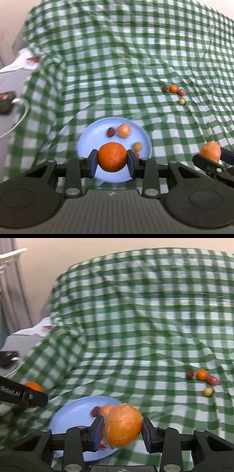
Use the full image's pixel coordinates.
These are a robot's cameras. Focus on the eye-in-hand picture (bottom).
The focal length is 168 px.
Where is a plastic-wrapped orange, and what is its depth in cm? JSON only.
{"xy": [123, 427], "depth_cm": 12.2}
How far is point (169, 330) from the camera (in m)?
0.604
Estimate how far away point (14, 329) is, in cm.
85.6
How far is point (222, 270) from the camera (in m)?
0.482
